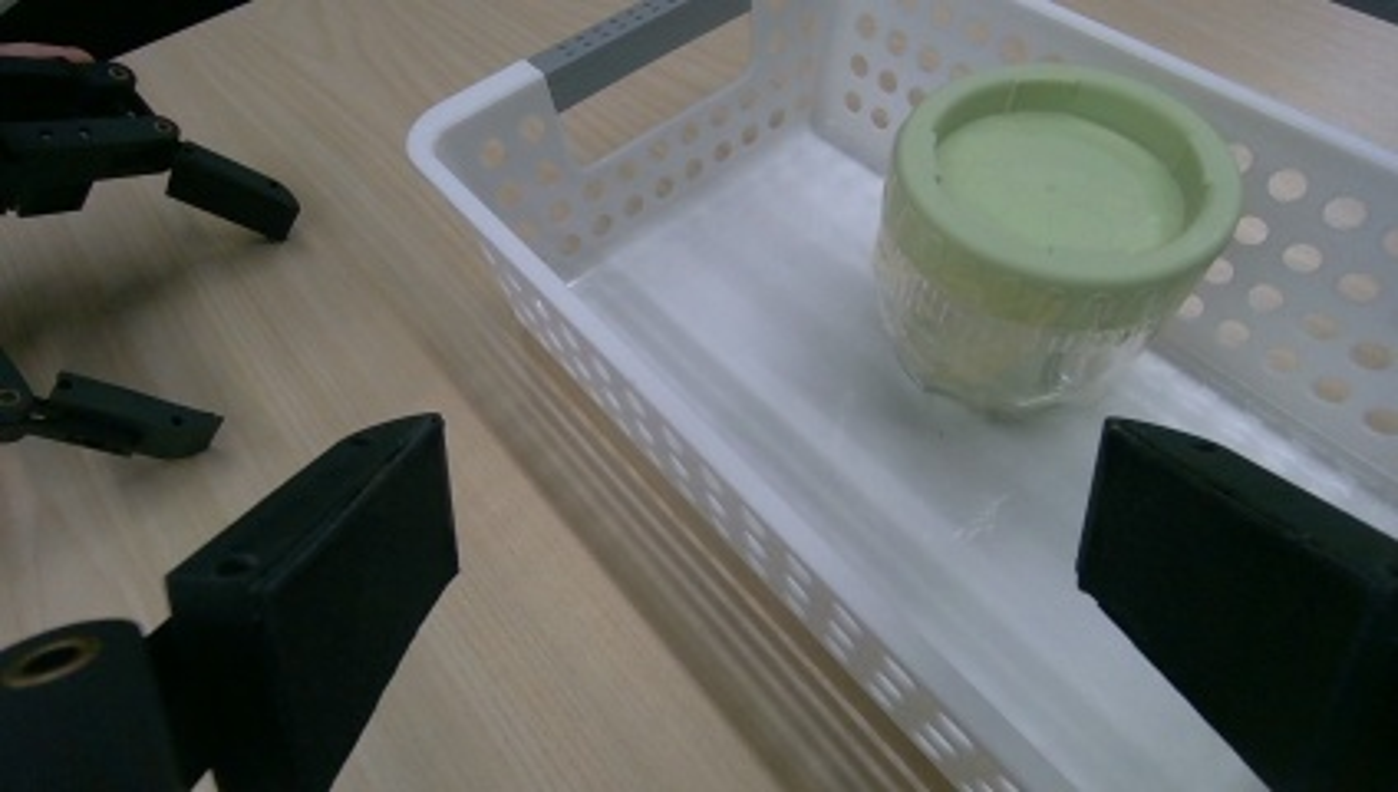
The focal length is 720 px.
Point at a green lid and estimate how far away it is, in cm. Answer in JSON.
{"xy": [1066, 193], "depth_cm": 17.7}
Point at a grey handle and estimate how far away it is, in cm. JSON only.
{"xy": [624, 41], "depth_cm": 21.4}
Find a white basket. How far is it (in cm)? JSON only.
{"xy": [677, 252], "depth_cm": 26.1}
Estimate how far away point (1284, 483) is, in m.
0.07
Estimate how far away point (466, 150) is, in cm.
19.9
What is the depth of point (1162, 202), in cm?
17.4
